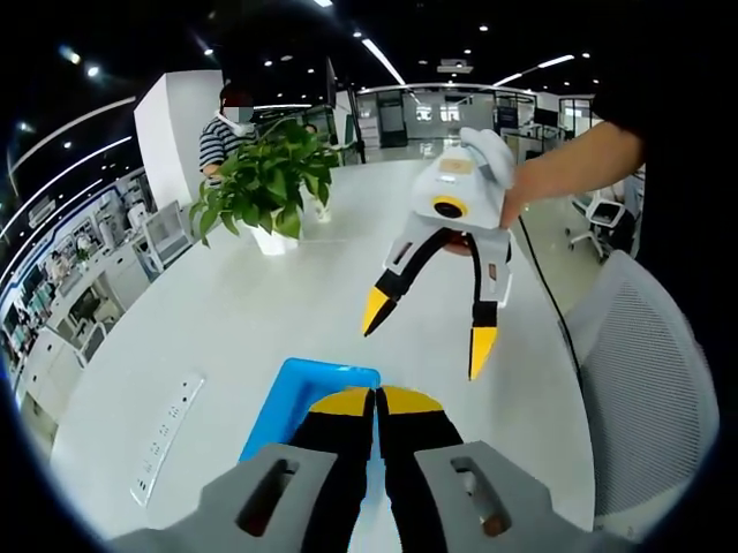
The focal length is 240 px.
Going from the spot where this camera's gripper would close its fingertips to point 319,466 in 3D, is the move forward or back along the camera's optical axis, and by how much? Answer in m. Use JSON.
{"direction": "back", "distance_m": 0.067}

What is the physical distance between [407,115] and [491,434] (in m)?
6.26

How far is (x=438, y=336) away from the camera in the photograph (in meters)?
0.34

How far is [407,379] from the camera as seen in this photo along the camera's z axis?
29.3cm

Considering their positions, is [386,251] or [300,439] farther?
[386,251]

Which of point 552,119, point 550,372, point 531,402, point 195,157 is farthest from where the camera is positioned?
point 552,119

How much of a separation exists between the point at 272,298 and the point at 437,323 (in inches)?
12.87

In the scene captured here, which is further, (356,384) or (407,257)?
(356,384)

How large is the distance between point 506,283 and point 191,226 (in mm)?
635

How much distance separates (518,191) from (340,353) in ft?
1.03

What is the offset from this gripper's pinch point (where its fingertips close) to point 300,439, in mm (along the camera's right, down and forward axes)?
(-26, -8, -55)

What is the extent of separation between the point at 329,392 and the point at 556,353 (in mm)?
330

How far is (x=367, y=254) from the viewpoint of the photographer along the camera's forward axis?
564mm

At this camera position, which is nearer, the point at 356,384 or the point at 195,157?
the point at 356,384

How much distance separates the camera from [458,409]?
0.806ft

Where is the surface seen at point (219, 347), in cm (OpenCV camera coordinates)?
(-28.3, 13.0, 37.1)

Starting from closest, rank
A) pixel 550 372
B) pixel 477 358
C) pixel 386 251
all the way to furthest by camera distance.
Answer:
pixel 477 358, pixel 550 372, pixel 386 251

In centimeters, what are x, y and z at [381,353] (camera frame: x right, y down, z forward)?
(1.1, 10.9, 33.5)

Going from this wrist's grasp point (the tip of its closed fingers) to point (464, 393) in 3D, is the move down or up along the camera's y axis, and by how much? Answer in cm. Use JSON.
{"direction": "down", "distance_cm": 8.6}

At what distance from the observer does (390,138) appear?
5.36m

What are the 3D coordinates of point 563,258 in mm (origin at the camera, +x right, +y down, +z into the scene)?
(1667, -160, 1650)

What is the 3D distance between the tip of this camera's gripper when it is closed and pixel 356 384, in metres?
0.17

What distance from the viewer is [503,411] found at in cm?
22.8

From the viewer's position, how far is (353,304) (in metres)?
0.43

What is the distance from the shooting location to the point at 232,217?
1.708 ft

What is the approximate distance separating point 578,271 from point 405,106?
17.361 feet

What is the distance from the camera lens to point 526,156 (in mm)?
3836
